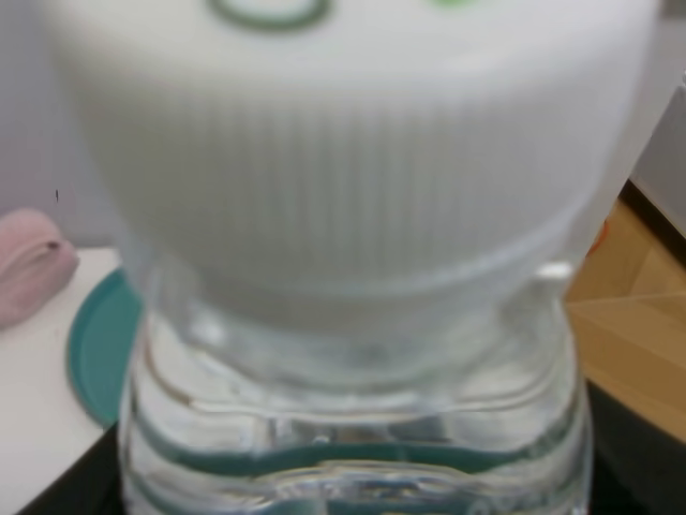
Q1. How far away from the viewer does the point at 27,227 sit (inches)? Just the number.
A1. 21.8

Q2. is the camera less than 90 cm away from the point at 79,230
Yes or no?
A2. yes

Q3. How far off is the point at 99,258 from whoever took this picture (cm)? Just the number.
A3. 61.2

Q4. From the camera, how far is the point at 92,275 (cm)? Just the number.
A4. 59.6

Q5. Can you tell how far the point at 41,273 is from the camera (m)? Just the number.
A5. 0.559

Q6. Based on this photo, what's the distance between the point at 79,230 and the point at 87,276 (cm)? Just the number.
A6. 7.9

